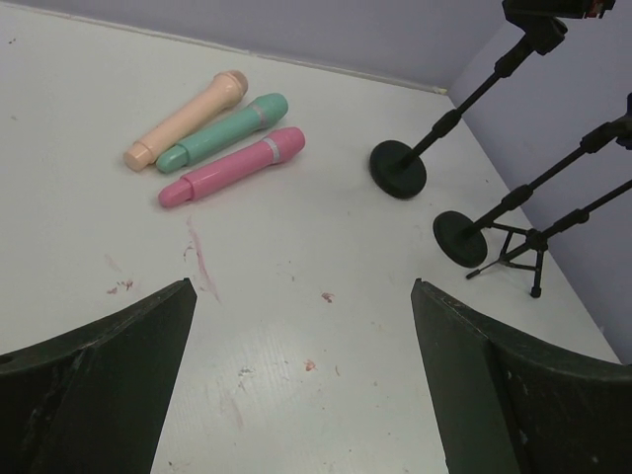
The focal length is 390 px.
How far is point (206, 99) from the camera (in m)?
0.53
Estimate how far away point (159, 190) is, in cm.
46.3
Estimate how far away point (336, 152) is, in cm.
65.3
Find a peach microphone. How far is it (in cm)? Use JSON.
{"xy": [227, 89], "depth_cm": 54.9}
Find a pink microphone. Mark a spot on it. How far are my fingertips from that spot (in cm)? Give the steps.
Where the fingertips would meet: at (302, 290), depth ≈ 14.9 cm
Pink microphone: at (279, 147), depth ≈ 54.0 cm
Ahead = object depth - fingertip depth = 54.0 - 14.9 = 39.1 cm
Right of the fingertips ≈ -4.8 cm
Down from the fingertips ≈ -15.0 cm
Straight-line distance = sqrt(ahead^2 + right^2 + down^2) = sqrt(39.1^2 + (-4.8)^2 + (-15.0)^2) = 42.2 cm
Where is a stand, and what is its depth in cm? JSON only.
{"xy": [459, 237], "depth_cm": 65.8}
